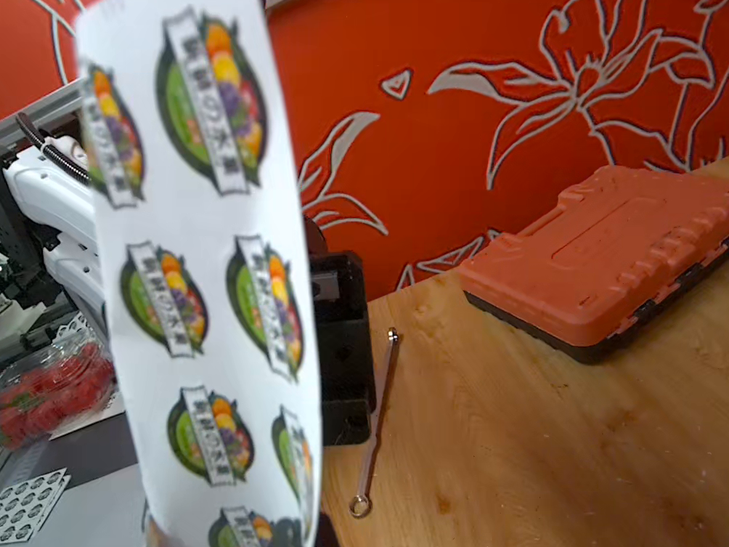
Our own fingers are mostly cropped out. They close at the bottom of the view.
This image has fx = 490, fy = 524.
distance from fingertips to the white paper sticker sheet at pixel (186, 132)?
~7.6 cm.
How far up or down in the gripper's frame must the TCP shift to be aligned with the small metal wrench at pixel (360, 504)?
Down 30.6 cm.
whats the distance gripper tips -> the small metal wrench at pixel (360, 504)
~40.2 cm.
